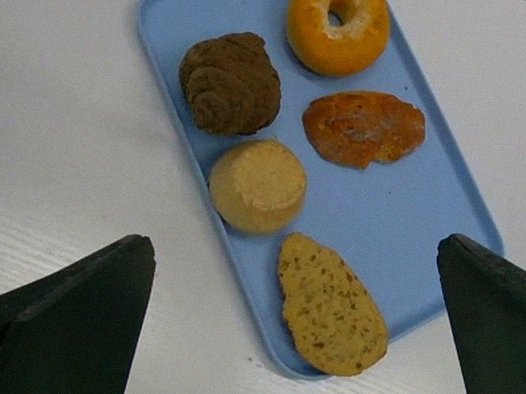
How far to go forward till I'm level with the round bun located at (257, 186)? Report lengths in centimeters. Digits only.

12.9

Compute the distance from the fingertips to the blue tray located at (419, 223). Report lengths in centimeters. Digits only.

28.2

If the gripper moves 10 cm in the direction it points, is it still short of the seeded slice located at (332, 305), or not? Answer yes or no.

no

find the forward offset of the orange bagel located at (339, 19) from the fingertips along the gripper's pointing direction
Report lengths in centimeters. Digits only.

29.7

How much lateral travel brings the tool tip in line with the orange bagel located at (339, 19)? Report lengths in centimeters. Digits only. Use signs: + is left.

-2.6

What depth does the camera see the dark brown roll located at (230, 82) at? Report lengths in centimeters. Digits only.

32.0

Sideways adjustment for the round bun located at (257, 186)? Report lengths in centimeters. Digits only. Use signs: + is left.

3.1

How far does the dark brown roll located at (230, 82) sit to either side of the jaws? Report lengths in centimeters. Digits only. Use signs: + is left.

4.6

